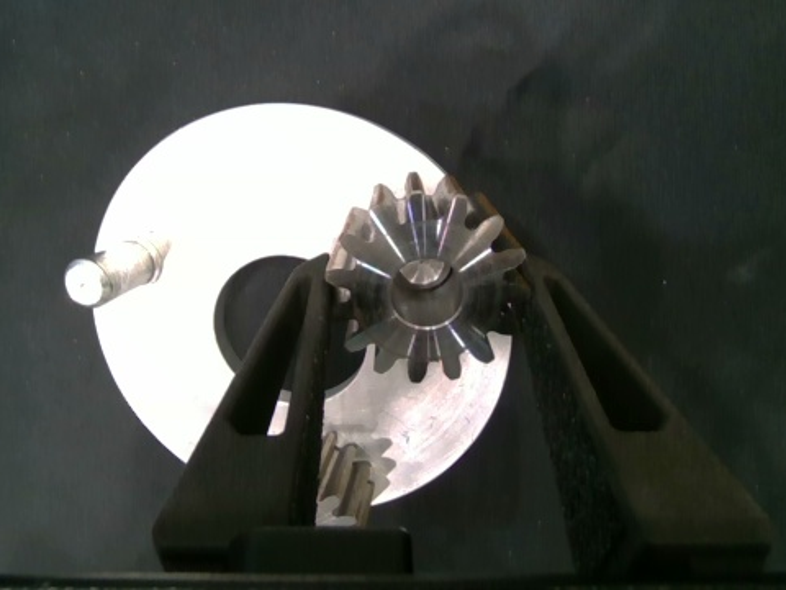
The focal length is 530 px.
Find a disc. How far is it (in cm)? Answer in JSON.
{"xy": [251, 182], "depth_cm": 15.1}
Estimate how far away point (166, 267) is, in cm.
16.6
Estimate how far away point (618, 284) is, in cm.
15.3
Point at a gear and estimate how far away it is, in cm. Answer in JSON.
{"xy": [418, 269], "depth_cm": 10.8}
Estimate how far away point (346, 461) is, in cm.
17.0
